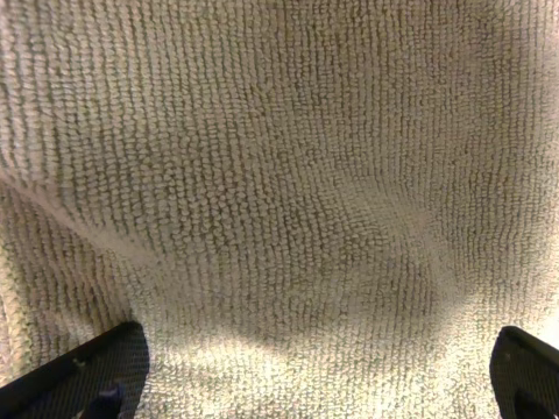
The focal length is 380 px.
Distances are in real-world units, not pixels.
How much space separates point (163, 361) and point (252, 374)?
23mm

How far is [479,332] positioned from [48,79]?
5.14 inches

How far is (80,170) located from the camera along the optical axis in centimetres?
8.2

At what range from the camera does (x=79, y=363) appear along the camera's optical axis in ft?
0.247

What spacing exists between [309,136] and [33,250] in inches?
2.62

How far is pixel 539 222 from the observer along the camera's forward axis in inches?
4.20

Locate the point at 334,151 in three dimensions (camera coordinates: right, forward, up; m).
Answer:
(0.014, 0.092, 0.014)

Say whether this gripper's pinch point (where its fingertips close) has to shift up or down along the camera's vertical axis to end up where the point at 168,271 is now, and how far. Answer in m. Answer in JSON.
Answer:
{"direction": "up", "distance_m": 0.019}

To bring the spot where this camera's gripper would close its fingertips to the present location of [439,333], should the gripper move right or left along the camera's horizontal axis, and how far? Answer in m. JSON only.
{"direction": "right", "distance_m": 0.040}

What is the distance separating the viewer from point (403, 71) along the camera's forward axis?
9.1 cm

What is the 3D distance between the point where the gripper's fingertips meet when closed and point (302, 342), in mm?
10

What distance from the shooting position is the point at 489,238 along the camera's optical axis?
10.6cm

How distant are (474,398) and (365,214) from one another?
0.254 feet

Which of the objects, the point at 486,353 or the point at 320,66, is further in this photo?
the point at 486,353

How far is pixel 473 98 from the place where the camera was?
95 millimetres

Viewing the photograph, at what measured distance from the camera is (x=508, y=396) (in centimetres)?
8.3

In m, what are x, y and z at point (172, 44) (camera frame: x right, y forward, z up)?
(-0.022, 0.083, 0.035)

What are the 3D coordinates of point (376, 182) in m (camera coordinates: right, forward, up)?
(0.025, 0.096, 0.007)

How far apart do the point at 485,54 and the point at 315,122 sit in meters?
0.049

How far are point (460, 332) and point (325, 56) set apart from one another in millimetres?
89

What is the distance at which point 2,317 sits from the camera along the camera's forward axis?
0.294 feet

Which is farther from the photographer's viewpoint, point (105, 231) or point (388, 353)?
point (388, 353)

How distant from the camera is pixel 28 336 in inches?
3.56

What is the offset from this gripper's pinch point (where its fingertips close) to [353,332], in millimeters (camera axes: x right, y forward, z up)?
(13, 11, -1)
